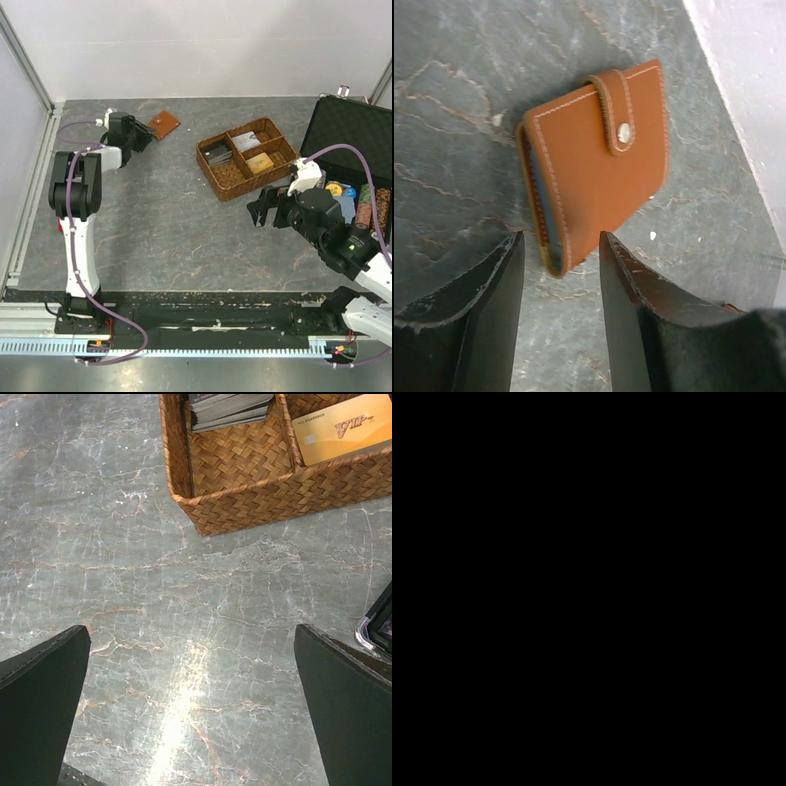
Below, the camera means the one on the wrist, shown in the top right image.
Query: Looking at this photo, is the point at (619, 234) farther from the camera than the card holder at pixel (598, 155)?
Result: yes
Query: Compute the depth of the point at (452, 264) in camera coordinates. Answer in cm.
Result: Roughly 12.9cm from the viewpoint.
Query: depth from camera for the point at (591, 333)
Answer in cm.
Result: Looks like 21.1cm.
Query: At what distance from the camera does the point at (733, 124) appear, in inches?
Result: About 14.8in.
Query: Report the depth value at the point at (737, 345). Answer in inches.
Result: About 1.5in.
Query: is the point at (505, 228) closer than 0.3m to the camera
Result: yes
